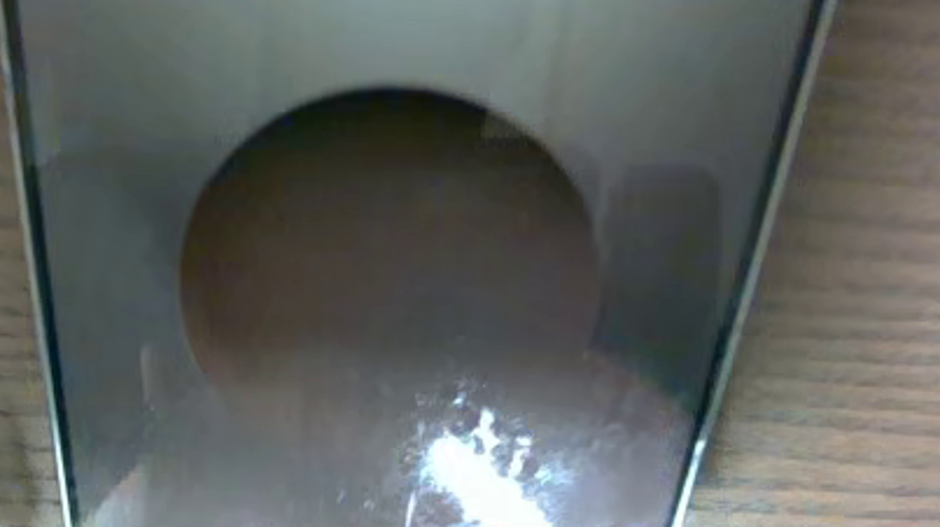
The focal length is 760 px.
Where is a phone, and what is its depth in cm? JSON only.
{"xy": [409, 110], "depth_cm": 8.1}
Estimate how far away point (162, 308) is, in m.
0.090
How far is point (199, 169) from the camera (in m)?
0.083
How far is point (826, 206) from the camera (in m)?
0.088
